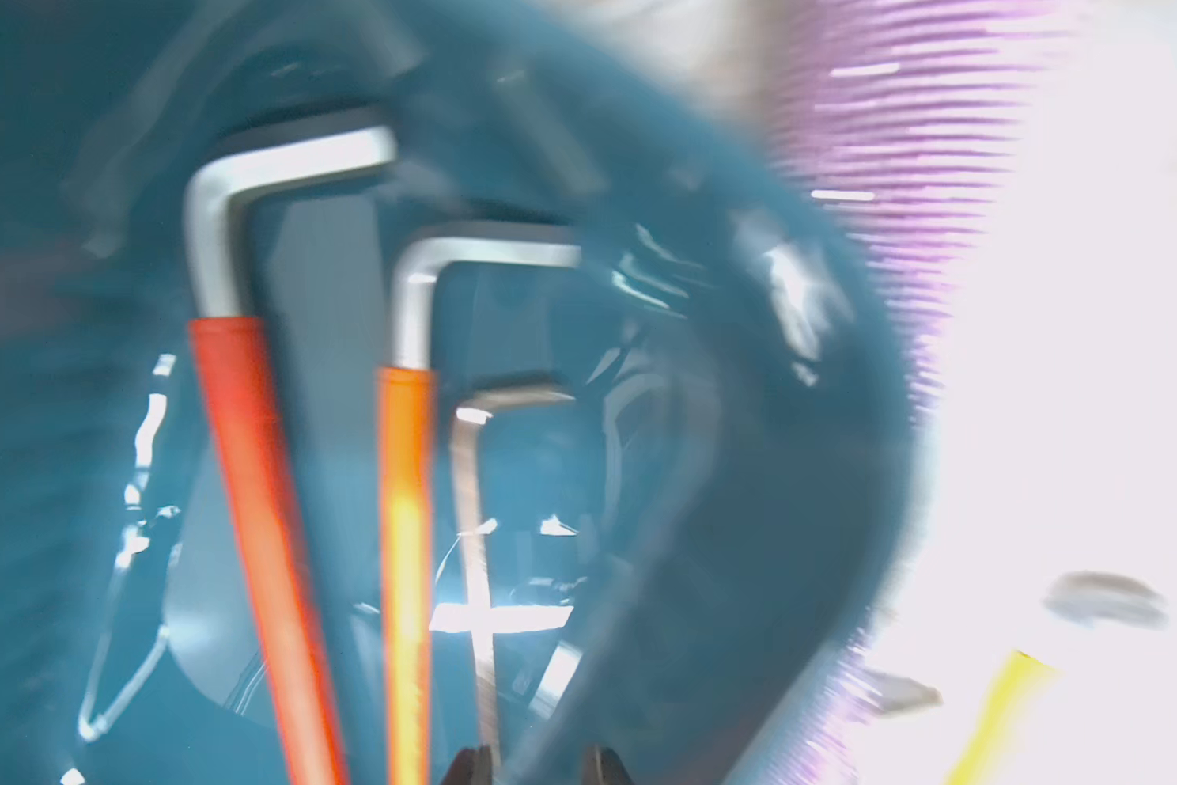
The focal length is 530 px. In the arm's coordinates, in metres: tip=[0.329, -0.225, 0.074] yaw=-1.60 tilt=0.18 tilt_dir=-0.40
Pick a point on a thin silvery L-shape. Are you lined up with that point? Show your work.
Thin silvery L-shape: pixel (471, 494)
Where the gripper would land: (533, 575)
Gap right in the image ~ -0.018 m
Gap up in the image ~ 0.023 m
Image right, in the arm's axes = (cos(yaw), sin(yaw)) = (cos(-1.60), sin(-1.60)) = (-0.029, -1.000)
Image up, in the arm's axes = (-sin(yaw), cos(yaw)) = (1.000, -0.029)
Move = gap right * image right + gap up * image up = -0.018 * (-0.029, -1.000) + 0.023 * (1.000, -0.029) = (0.024, 0.017) m
New position = tip + move = (0.329, -0.225) + (0.024, 0.017) = (0.353, -0.208) m
Distance to move = sqrt(0.024**2 + 0.017**2) = 0.029 m
Lined up (within 0.02 m)? 0.029 >= 0.02, so no
